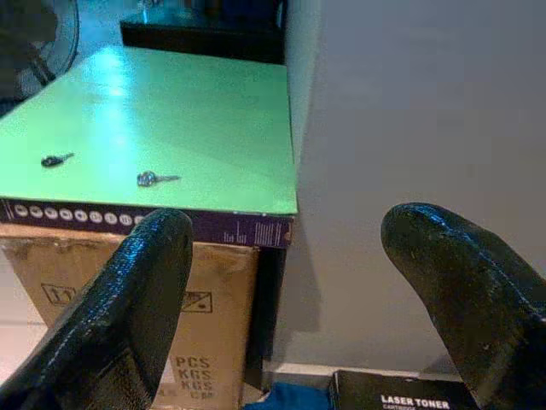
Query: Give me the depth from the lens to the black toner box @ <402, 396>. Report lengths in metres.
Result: About 0.677 metres.
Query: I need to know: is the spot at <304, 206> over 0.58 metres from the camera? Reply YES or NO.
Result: NO.
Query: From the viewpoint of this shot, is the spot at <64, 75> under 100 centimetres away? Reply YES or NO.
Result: YES.
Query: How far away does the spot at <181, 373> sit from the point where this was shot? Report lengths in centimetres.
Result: 60.2 centimetres from the camera.
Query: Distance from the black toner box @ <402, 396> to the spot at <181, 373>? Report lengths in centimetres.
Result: It's about 43.0 centimetres.
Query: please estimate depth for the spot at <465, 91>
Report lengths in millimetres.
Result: Around 335 millimetres.
